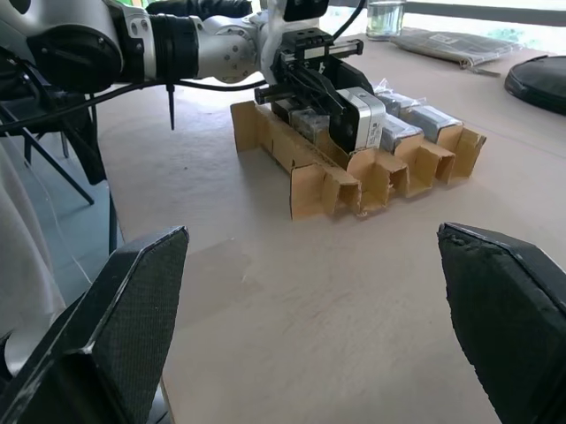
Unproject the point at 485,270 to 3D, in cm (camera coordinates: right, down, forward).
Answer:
(4.5, 1.3, 7.6)

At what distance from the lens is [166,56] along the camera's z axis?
33.6cm

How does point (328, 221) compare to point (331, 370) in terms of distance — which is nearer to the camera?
point (331, 370)

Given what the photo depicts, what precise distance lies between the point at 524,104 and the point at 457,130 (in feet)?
0.71

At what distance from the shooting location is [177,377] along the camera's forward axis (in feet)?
0.59

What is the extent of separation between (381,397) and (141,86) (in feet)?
1.12

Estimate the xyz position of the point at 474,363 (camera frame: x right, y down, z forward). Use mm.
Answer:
(46, 36, 81)

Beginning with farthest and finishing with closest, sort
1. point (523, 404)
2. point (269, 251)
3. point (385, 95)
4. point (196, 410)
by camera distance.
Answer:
point (385, 95)
point (269, 251)
point (196, 410)
point (523, 404)

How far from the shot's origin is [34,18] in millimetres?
271

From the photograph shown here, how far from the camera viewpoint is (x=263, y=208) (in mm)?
296

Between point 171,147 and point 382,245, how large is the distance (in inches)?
10.61

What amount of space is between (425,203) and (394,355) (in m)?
0.15

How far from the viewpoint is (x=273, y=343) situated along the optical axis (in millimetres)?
191

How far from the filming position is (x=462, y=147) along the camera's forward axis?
304mm

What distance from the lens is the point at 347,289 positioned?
8.61 inches

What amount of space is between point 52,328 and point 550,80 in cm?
55.0

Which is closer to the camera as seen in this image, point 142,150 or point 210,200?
point 210,200

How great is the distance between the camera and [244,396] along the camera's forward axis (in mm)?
168

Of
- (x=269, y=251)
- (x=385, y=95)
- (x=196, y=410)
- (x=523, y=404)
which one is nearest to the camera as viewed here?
(x=523, y=404)

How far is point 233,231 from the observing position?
273 millimetres

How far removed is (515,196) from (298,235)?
186 mm

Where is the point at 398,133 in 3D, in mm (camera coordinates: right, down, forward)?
(99, -64, 288)
